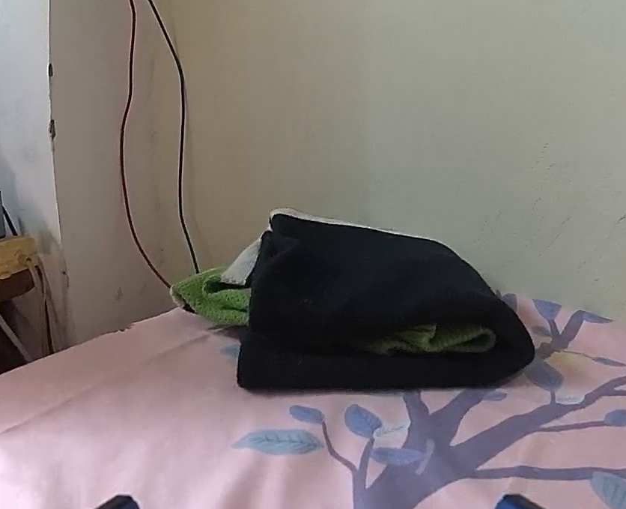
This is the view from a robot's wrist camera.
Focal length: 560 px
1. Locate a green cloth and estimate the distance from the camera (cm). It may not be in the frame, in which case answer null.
(212,300), 41 centimetres
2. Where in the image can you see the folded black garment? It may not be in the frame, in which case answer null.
(377,318)
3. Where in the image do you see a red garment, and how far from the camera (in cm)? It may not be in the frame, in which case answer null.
null
